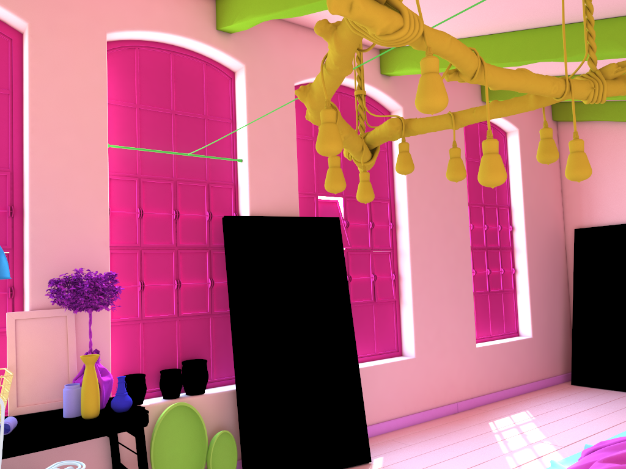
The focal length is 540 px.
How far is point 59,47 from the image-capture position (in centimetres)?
399

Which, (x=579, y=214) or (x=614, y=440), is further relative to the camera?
(x=579, y=214)

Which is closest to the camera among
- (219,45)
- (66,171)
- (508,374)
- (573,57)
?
(66,171)

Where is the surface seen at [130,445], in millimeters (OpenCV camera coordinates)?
(-1370, 1539, 4070)

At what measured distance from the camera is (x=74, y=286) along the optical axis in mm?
3616

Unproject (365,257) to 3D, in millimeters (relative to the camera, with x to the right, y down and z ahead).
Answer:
(580, 183, 5942)

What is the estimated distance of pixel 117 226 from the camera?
14.3 feet

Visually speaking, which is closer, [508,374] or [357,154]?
[357,154]

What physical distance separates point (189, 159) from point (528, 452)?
3.99 metres

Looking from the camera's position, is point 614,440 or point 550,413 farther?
point 550,413

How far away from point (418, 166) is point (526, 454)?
10.4 feet

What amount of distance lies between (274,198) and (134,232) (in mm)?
1293

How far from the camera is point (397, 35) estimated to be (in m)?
1.63

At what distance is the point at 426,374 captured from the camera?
6065 millimetres

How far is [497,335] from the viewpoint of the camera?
23.8 feet

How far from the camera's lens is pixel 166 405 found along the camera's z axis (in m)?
4.26

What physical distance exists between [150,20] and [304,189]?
2086mm

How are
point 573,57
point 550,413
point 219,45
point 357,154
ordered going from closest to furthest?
point 357,154
point 573,57
point 219,45
point 550,413

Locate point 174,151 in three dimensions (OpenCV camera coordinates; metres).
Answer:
(-1.20, -0.77, 4.69)

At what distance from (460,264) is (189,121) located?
3.63 meters

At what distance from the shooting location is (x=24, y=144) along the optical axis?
392 centimetres

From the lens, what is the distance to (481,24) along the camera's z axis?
4593 mm

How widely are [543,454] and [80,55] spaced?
5.05 meters
